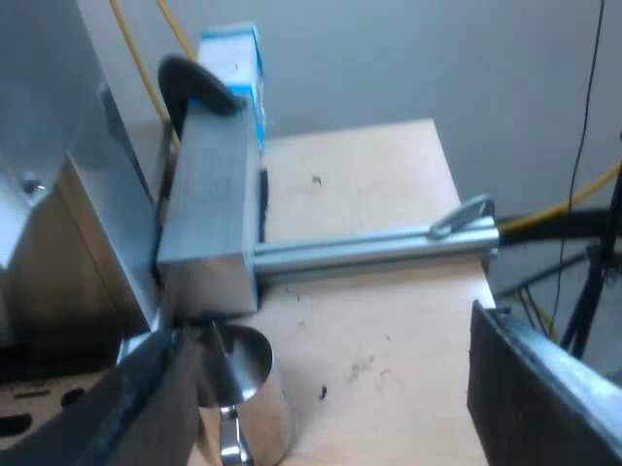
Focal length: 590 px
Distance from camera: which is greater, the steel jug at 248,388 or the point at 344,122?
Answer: point at 344,122
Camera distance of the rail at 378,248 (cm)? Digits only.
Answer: 58.6
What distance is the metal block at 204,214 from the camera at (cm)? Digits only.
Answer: 57.5
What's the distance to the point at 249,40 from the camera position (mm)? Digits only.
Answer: 852
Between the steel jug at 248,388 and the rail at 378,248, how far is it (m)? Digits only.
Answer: 0.228
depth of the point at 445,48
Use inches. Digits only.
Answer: 51.3
